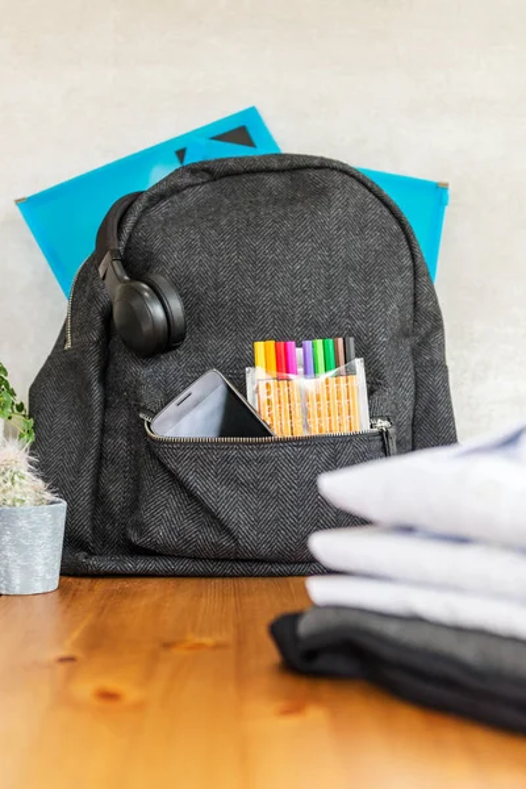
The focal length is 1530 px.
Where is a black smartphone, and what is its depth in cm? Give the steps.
Pixel: (209, 412)
Edge pixels: (159, 412), (259, 416)
Size in the image = √((259 − 159)² + (416 − 412)²) = 100 px
Actual size ≈ 9.2 cm
Distance = focal length × actual size ÷ size in the image = 1530 × 9.2 ÷ 100 = 140.8 cm
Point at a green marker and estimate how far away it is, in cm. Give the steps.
Pixel: (320, 387)
Edge pixels: (317, 339), (324, 431)
Size in the image = √((324 − 317)² + (431 − 339)²) = 92 px
Actual size ≈ 8.5 cm
Distance = focal length × actual size ÷ size in the image = 1530 × 8.5 ÷ 92 = 141.4 cm
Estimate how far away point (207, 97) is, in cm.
180.2
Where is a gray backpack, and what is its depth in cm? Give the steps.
Pixel: (236, 301)
Edge pixels: (82, 573), (370, 183)
Size in the image = √((370 − 82)² + (573 − 183)²) = 485 px
Actual size ≈ 46.5 cm
Distance = focal length × actual size ÷ size in the image = 1530 × 46.5 ÷ 485 = 146.7 cm
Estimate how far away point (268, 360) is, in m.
1.427
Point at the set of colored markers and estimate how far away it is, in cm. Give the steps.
Pixel: (309, 387)
Edge pixels: (247, 374), (367, 399)
Size in the image = √((367 − 247)² + (399 − 374)²) = 123 px
Actual size ≈ 11.3 cm
Distance = focal length × actual size ÷ size in the image = 1530 × 11.3 ÷ 123 = 140.6 cm
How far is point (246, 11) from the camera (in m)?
1.805
